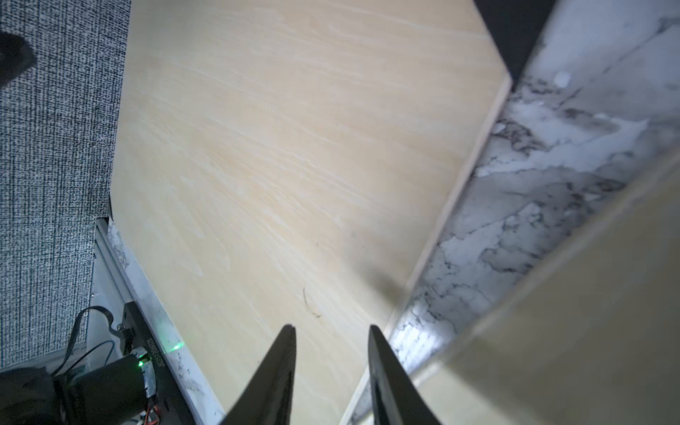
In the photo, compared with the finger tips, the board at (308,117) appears higher.
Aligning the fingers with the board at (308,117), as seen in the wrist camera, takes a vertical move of 6.7 cm up.
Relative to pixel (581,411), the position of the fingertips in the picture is higher.
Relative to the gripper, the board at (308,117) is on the left.
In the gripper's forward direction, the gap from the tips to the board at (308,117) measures 9.8 cm.
